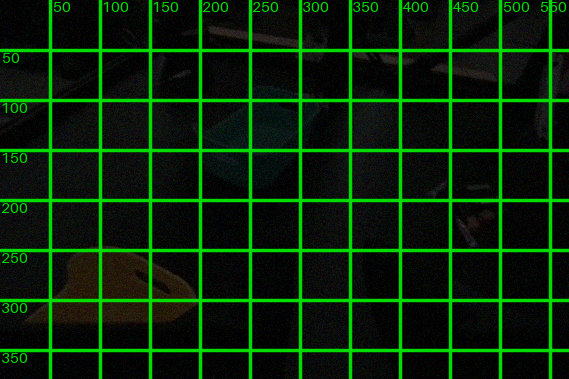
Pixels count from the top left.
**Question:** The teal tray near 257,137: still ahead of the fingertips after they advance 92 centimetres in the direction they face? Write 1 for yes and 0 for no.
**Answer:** 0

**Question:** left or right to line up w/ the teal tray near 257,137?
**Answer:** Left.

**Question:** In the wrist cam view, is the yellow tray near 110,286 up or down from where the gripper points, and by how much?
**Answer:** Down: 10.0 centimetres.

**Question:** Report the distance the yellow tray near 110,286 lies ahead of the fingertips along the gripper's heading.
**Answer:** 12.1 centimetres.

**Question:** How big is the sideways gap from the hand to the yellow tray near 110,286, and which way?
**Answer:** Left: 15.2 centimetres.

